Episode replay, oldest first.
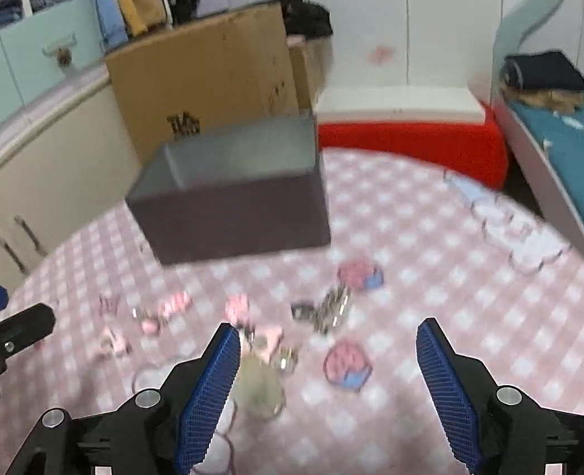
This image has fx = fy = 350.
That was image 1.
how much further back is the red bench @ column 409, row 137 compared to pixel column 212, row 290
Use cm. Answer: around 90.8cm
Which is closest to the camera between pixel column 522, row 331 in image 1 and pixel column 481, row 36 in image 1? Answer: pixel column 522, row 331 in image 1
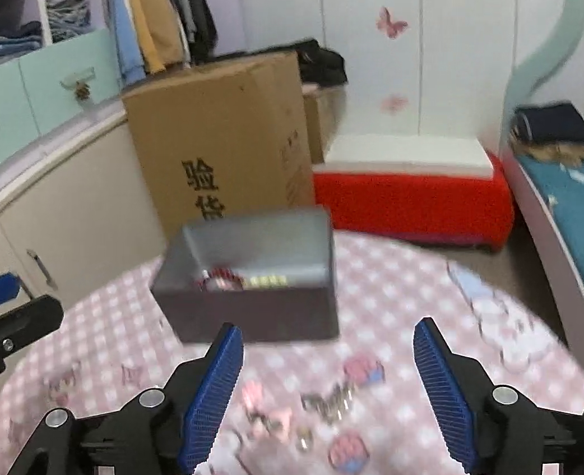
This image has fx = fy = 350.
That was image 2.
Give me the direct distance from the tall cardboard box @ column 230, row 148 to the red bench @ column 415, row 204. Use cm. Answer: around 72.4cm
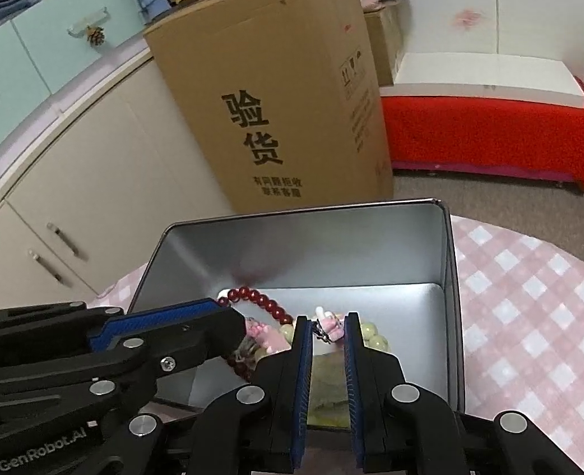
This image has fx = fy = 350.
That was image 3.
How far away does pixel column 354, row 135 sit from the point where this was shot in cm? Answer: around 79.0cm
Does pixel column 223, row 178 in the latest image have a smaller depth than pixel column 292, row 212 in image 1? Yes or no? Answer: no
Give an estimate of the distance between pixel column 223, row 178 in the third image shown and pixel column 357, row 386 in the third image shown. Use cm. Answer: around 101.1cm
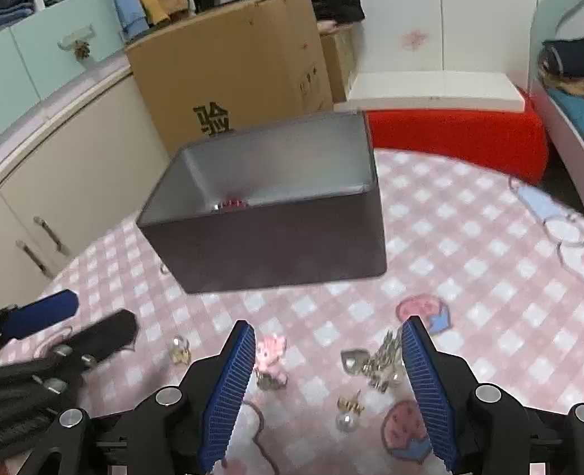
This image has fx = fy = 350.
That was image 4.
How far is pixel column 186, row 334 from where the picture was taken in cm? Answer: around 21.5cm
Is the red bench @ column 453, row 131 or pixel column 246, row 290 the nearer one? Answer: pixel column 246, row 290
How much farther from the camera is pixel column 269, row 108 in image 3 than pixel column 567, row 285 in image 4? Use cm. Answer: 59.8cm
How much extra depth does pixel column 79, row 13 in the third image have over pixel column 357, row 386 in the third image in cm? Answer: around 53.8cm
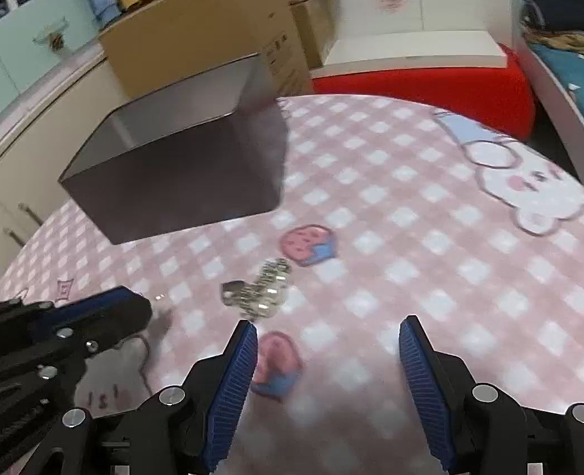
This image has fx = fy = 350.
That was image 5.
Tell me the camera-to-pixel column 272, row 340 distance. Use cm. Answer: around 15.4cm
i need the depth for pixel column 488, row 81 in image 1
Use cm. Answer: around 123.3cm
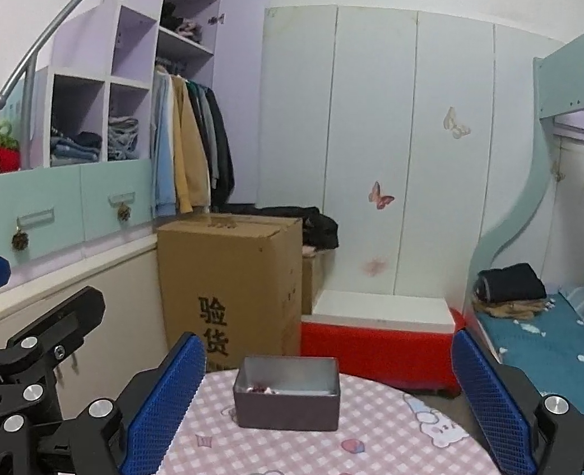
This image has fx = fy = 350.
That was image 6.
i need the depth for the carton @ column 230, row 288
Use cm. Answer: around 110.7cm
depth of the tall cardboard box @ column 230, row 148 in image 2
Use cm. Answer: around 87.8cm
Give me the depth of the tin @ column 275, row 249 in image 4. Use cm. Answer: around 19.8cm
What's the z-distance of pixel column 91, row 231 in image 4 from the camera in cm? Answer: around 78.3cm
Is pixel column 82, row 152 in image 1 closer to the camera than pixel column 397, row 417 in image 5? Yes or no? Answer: no
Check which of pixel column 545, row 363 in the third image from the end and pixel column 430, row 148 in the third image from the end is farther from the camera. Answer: pixel column 430, row 148 in the third image from the end
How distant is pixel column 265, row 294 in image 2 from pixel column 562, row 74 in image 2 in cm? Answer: around 156.7cm
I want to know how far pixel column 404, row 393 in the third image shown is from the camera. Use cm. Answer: around 7.4cm
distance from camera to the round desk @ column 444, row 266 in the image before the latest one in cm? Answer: around 14.9cm
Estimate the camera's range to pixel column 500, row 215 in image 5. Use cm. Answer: around 15.6cm
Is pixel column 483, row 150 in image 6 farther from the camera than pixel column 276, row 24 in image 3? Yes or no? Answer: yes
